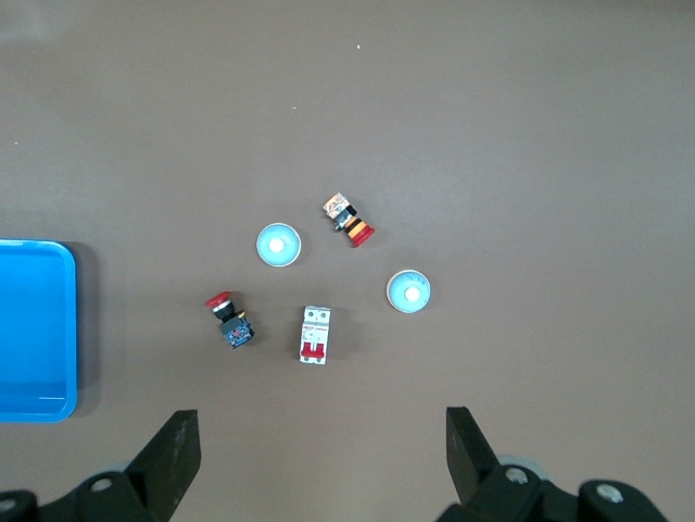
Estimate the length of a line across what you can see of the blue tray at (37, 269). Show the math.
Physical size ≈ 25.8 cm
Opposite edges: (38, 241), (38, 421)
Size in the image = 421 − 241 = 180 px
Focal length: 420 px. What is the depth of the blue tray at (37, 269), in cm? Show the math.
Distance from the camera = focal length × physical size / size in the image = 420 × 25.8 / 180 = 60.2 cm
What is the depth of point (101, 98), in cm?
59.9
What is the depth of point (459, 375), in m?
0.645
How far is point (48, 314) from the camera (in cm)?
61.7
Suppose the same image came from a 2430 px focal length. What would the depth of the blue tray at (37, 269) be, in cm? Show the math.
Distance from the camera = focal length × physical size / size in the image = 2430 × 25.8 / 180 = 348.3 cm
